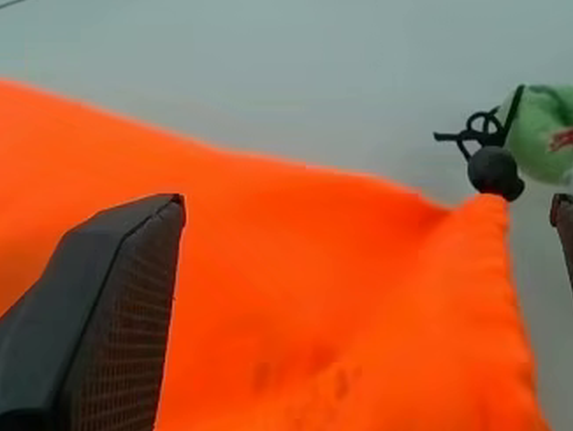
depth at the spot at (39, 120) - 23 centimeters
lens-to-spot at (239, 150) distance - 26 centimeters
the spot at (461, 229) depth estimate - 22 centimeters
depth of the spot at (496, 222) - 22 centimeters
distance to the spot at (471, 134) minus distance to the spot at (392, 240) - 4 centimeters
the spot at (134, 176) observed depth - 22 centimeters
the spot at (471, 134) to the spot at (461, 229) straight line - 6 centimeters
